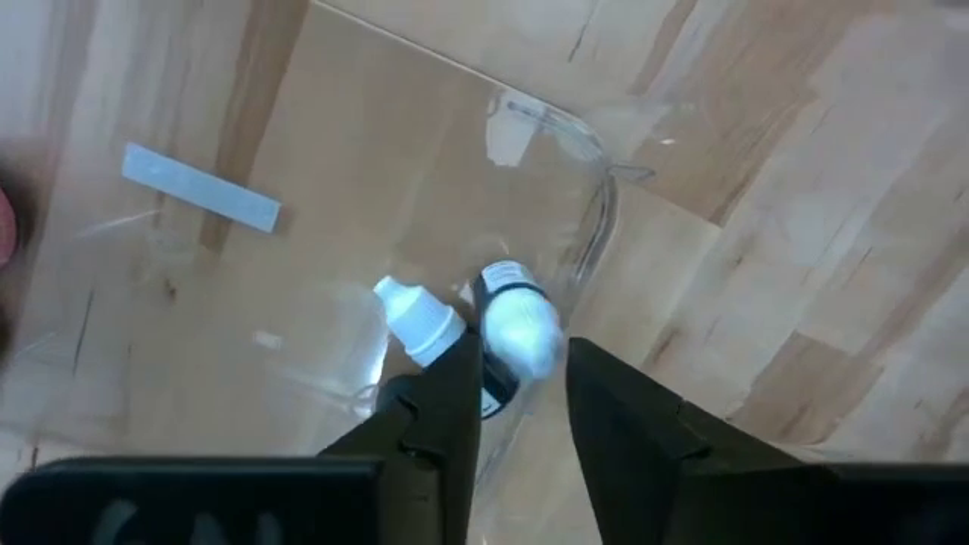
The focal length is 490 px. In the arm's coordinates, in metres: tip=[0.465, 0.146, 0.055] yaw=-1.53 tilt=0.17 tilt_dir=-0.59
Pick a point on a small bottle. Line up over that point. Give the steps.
Small bottle: at (523, 335)
Spot straight below the gripper: (528, 350)
Offset right in the picture: about -0.001 m
Offset up in the picture: about 0.004 m
Picture right, in the arm's axes = (cos(yaw), sin(yaw)) = (cos(-1.53), sin(-1.53)) = (0.041, -0.999)
Picture up, in the arm's axes = (-sin(yaw), cos(yaw)) = (0.999, 0.041)
Move = offset right * picture right + offset up * picture up = -0.001 * (0.041, -0.999) + 0.004 * (0.999, 0.041) = (0.004, 0.001) m
Goal = tip + move = (0.465, 0.146) + (0.004, 0.001) = (0.469, 0.147) m
Distance to move = sqrt(0.004^2 + 0.001^2) = 0.004 m
Lined up already (within 0.02 m)? 0.004 < 0.02, so yes
